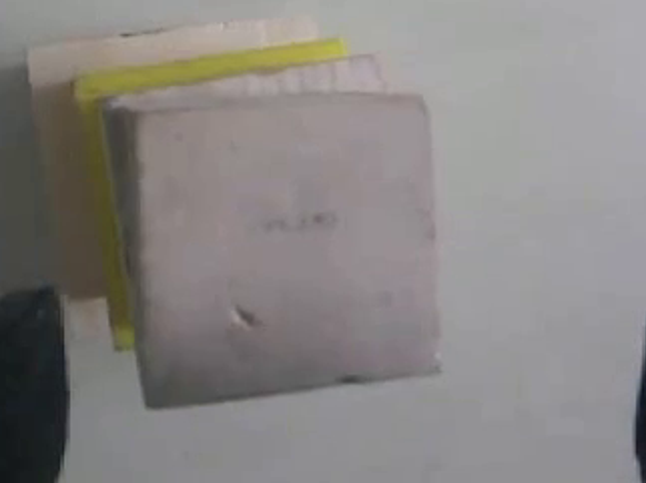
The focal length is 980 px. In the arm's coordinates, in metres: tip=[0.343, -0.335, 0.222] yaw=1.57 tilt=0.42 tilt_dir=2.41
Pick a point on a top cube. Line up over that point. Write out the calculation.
Top cube: at (279, 247)
Spot straight below the gripper: (343, 342)
Error right in the image: about -0.009 m
Error up in the image: about 0.013 m
Image right, in the arm's axes = (cos(yaw), sin(yaw)) = (cos(1.57), sin(1.57)) = (0.001, 1.000)
Image up, in the arm's axes = (-sin(yaw), cos(yaw)) = (-1.000, 0.001)
Move = error right * image right + error up * image up = -0.009 * (0.001, 1.000) + 0.013 * (-1.000, 0.001) = (-0.013, -0.009) m
Goal = tip + move = (0.343, -0.335) + (-0.013, -0.009) = (0.330, -0.344) m
Length of the move = sqrt((-0.013)^2 + (-0.009)^2) = 0.016 m
Lined up before the move (within 0.02 m)? 0.016 < 0.02, so yes
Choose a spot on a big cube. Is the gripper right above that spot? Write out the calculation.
Big cube: at (65, 171)
Spot straight below the gripper: (343, 342)
Error right in the image: about -0.035 m
Error up in the image: about 0.007 m
Image right, in the arm's axes = (cos(yaw), sin(yaw)) = (cos(1.57), sin(1.57)) = (0.001, 1.000)
Image up, in the arm's axes = (-sin(yaw), cos(yaw)) = (-1.000, 0.001)
Move = error right * image right + error up * image up = -0.035 * (0.001, 1.000) + 0.007 * (-1.000, 0.001) = (-0.007, -0.035) m
Goal = tip + move = (0.343, -0.335) + (-0.007, -0.035) = (0.336, -0.370) m
Length of the move = sqrt((-0.007)^2 + (-0.035)^2) = 0.036 m
Lined up (within 0.02 m)? 0.036 >= 0.02, so no
